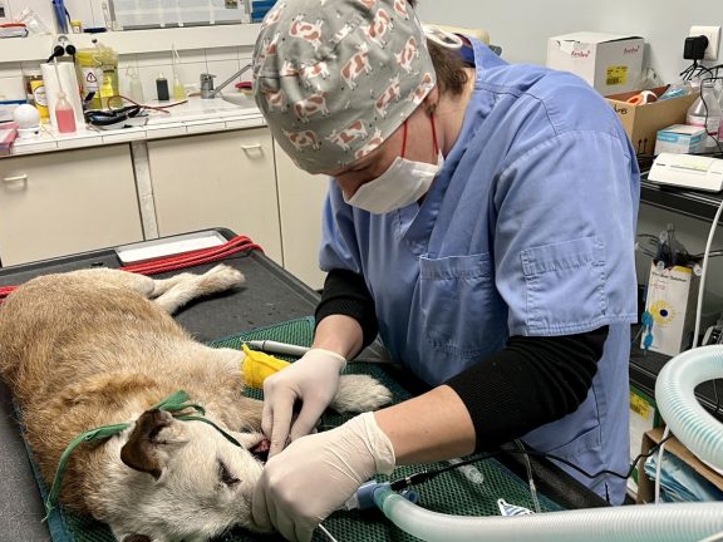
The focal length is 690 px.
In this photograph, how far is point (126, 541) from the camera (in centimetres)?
101

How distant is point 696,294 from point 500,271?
55.8 inches

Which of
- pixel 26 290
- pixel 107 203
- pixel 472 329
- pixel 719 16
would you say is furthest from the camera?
pixel 107 203

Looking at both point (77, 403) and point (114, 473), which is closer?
point (114, 473)

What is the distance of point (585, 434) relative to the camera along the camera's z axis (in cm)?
110

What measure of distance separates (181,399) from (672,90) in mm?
1945

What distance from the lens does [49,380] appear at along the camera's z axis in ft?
4.40

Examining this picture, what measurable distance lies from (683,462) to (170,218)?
238 cm

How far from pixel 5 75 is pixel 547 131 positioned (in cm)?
316

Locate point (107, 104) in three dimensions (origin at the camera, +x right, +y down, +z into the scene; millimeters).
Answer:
(-1261, -825, 3421)

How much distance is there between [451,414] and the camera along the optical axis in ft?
3.02

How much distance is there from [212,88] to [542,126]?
3.03 m

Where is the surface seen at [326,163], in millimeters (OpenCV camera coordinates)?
(-50, -156, 995)

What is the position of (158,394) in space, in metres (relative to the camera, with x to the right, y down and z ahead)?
(-0.38, 0.23, 1.29)

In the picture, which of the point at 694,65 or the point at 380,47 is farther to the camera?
the point at 694,65

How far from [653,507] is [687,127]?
192 cm

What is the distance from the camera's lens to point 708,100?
7.28 feet

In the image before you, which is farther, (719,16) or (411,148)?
(719,16)

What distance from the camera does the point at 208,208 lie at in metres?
3.33

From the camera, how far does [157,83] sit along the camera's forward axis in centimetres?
361

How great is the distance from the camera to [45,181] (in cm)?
295

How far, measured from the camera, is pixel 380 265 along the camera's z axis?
1244 millimetres

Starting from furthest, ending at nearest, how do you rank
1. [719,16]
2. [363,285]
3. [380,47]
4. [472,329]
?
[719,16]
[363,285]
[472,329]
[380,47]
